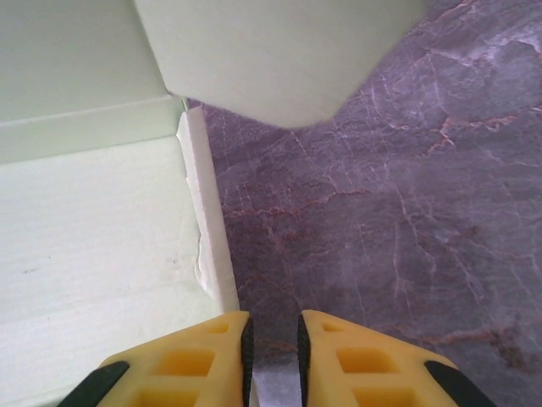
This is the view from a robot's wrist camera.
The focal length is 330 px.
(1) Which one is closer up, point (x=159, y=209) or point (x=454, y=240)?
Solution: Point (x=454, y=240)
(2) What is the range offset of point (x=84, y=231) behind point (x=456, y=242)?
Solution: 4.6cm
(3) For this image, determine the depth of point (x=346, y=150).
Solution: 13.1cm
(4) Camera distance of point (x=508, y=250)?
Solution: 10.4cm
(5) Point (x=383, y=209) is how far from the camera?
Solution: 12.2cm
